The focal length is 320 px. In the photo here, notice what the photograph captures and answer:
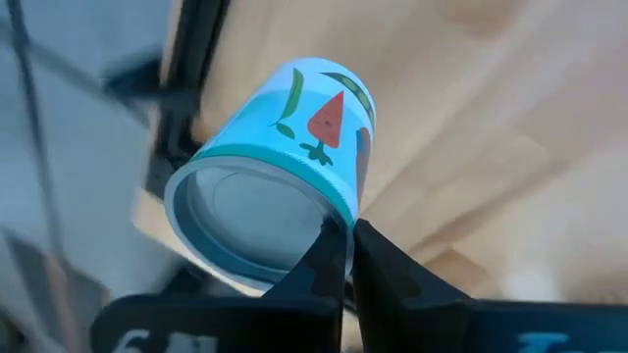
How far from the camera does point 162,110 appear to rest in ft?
0.796

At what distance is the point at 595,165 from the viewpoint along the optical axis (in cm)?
19.8

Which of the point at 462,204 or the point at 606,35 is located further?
the point at 462,204

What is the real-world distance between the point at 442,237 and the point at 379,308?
0.724ft

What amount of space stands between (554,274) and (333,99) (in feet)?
0.857

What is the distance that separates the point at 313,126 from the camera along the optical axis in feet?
0.342

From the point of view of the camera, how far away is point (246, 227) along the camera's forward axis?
121 millimetres

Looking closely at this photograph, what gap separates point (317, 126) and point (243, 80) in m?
0.146

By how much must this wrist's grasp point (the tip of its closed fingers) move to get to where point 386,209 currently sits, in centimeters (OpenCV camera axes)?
(4.8, 0.6, 15.9)

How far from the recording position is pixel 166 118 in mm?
252

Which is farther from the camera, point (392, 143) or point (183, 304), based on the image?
point (392, 143)

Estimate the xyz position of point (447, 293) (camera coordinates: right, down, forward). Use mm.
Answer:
(25, 22, 60)

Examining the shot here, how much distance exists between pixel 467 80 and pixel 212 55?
0.558 feet

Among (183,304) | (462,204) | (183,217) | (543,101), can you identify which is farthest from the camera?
(462,204)

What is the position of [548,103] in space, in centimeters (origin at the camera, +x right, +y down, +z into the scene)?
(13.5, -4.5, 18.4)

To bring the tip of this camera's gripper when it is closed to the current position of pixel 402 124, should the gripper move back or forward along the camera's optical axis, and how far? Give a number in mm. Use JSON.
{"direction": "forward", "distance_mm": 108}

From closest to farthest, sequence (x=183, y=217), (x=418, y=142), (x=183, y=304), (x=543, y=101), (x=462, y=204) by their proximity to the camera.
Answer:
1. (x=183, y=304)
2. (x=183, y=217)
3. (x=543, y=101)
4. (x=418, y=142)
5. (x=462, y=204)

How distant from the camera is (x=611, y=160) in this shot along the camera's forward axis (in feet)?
0.636

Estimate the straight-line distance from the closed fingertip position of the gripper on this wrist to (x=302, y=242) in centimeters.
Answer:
1.8

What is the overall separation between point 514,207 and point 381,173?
10.1 cm

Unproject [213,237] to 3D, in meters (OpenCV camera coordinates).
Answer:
(-0.040, 0.022, 0.122)

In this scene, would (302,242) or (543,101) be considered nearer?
(302,242)

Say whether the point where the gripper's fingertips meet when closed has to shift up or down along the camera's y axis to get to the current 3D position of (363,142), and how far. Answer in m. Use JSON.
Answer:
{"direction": "up", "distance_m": 0.033}

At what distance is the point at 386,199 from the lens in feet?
0.857

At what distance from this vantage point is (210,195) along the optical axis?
4.54 inches

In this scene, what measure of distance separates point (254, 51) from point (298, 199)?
0.145 meters

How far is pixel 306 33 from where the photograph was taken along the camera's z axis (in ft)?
0.649
